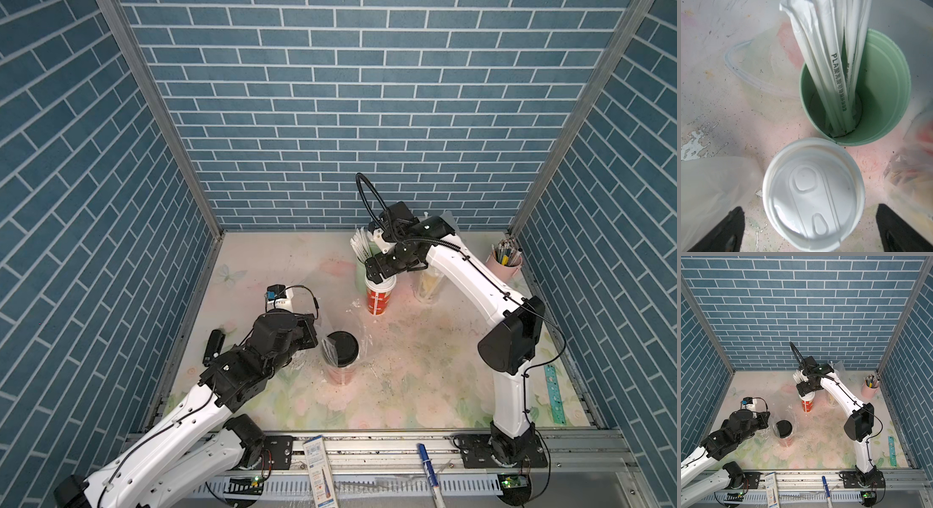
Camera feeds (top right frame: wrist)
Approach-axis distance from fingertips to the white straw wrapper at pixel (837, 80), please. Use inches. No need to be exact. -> About 4 in.
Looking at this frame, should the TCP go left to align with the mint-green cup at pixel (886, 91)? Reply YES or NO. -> NO.
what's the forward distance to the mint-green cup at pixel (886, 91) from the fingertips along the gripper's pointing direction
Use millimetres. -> About 113 mm.
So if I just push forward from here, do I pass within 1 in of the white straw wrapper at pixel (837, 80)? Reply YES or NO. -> NO.
